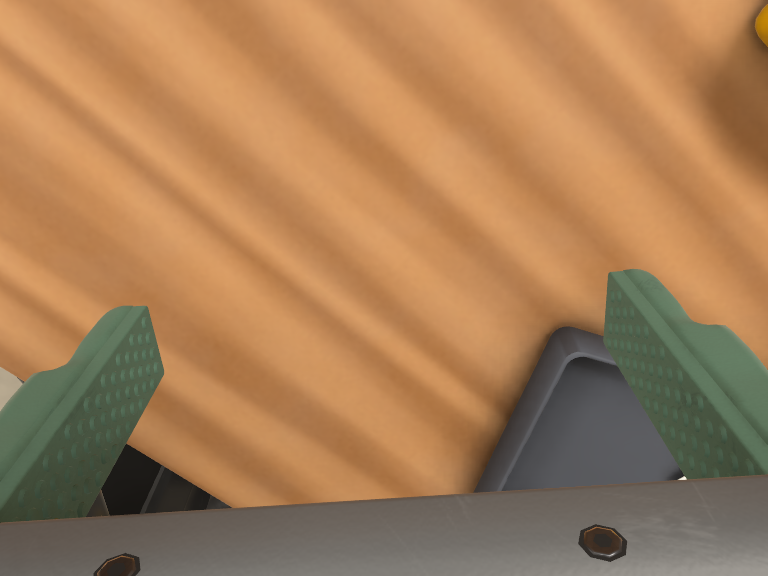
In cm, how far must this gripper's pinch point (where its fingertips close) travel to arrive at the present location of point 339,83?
20.8

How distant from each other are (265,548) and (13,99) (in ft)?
1.138

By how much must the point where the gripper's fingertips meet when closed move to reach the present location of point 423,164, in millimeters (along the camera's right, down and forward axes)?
(22, -75, 190)

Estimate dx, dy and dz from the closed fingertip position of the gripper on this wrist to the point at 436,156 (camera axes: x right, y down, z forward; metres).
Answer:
(0.029, -0.079, 0.189)

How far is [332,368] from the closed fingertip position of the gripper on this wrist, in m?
0.250

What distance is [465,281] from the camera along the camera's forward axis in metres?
0.383

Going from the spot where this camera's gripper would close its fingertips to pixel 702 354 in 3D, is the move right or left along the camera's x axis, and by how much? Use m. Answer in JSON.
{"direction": "right", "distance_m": 0.059}

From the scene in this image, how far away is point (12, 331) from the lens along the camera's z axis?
398mm

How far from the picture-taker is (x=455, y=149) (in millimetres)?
351

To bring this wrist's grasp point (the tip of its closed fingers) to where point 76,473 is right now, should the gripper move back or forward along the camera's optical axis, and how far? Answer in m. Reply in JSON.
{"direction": "back", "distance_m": 0.042}

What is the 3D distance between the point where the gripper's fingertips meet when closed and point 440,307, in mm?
229

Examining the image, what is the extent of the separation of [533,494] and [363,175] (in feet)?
0.971

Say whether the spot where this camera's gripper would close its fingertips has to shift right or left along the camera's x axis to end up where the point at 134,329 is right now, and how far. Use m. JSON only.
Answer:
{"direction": "left", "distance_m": 0.056}

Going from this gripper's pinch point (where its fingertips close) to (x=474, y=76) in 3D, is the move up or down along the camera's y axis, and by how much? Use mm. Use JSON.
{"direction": "up", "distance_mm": 116}

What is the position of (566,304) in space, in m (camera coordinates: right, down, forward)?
(0.108, 0.010, 0.389)

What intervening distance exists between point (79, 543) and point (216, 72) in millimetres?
300

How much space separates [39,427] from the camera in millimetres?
117

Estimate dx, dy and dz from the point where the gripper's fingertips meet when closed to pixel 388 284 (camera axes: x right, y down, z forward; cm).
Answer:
(0.4, -1.1, 22.0)

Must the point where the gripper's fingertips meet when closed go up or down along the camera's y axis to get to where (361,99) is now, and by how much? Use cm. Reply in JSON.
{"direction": "up", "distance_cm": 10.6}

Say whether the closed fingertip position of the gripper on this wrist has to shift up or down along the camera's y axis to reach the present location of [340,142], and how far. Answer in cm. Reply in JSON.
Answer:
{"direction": "up", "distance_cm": 8.6}
